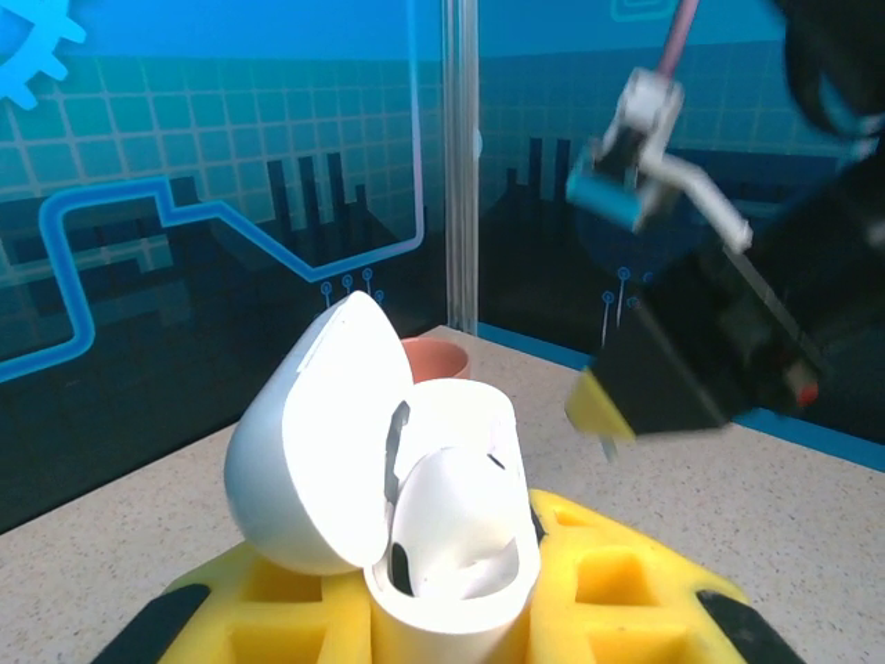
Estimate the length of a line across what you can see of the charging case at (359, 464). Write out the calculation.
Real size ≈ 3.7 cm
Edges: (260, 391), (531, 592)
Size in the image = √((531 − 260)² + (592 − 391)²) = 337 px
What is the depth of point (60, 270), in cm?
48.6
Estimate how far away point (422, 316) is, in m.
0.885
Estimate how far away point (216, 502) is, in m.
0.527
